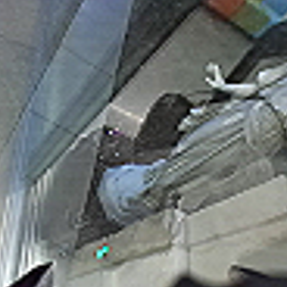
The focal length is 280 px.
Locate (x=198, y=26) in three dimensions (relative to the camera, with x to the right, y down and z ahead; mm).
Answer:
(31, -68, 169)

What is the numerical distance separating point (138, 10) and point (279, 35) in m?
0.083

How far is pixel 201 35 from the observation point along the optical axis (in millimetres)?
172

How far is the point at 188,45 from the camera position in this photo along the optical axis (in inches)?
7.07

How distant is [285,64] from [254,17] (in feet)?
0.108

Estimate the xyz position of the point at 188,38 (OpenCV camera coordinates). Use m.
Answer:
(0.027, -0.064, 0.177)

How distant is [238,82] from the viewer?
18.1 centimetres

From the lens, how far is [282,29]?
154mm

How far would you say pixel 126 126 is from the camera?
25.3 centimetres

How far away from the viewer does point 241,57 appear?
0.174m

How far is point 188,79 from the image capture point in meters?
0.194

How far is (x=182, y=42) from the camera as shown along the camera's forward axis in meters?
0.180

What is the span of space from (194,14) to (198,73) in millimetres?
37
